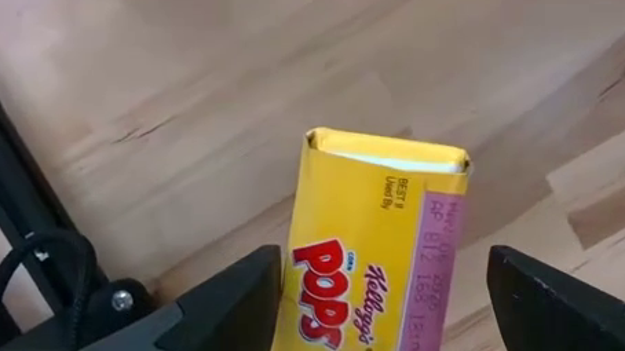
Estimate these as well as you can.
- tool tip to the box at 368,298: 0.5 inches
